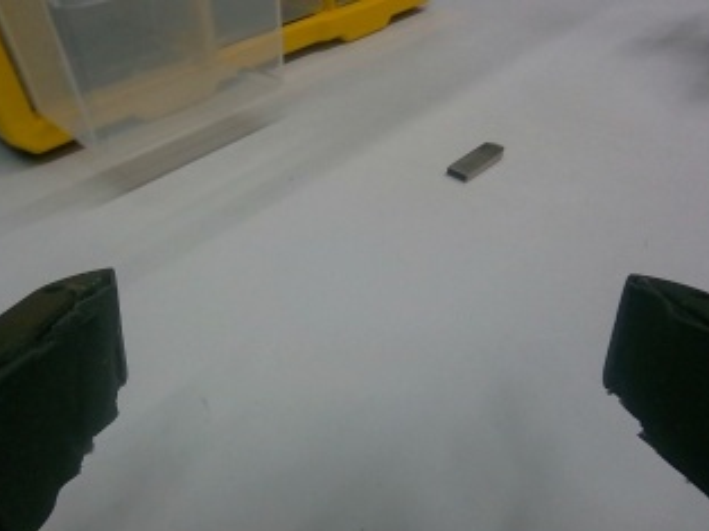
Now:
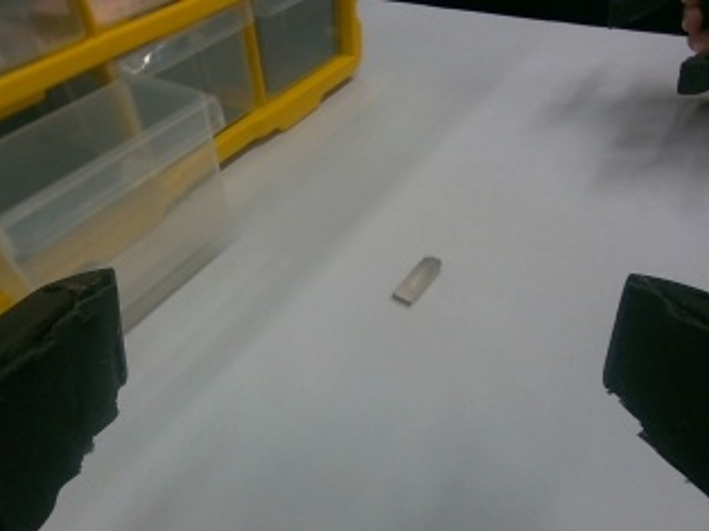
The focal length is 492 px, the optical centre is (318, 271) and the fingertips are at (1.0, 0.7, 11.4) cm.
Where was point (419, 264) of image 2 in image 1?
[479, 148]
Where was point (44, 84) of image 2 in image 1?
out of view
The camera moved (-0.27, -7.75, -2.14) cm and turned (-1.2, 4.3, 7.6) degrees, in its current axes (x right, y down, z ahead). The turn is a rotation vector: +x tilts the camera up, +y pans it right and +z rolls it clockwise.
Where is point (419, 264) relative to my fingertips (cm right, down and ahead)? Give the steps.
In image 1: (479, 148)
Lens distortion: small
With the camera's turn undone = (479, 148) rotated by (1.2, -4.3, -7.6) degrees = (422, 122)
Disparity in y = 122 - 264 = -142 px
Pixels from centre = 122 - 271 = -149 px
Depth = (focal length * move down - pixels from centre * move ahead) / disparity = (492 * (-7.75) - (-149) * (-2.14)) / (-142) = (-3813 - 318.86) / (-142) = -4131.86 / (-142) = 29.1 cm
Right of the camera = (x - centre x) * depth / focal length = (419 - 318) * 29.1 / 492 = 6.0 cm
Down from the camera = (y - centre y) * depth / focal length = (264 - 271) * 29.1 / 492 = -0.4 cm
Offset = (right, down, depth) - fingertips = (6.0, -0.4, 29.1) - (1.0, 0.7, 11.4) = (5.0, -1.1, 17.7) cm
Between the fingers? no
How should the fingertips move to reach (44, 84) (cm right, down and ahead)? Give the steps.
In image 1: out of view, so can't triangulate
Depth by eye ~ 25.1 cm
Right of the camera ~ -14.2 cm
Down from the camera ~ -9.6 cm
Offset = (right, down, depth) - fingertips = (-14.2, -9.6, 25.1) - (1.0, 0.7, 11.4) = (-15.2, -10.3, 13.7) cm
Between the fingers? no
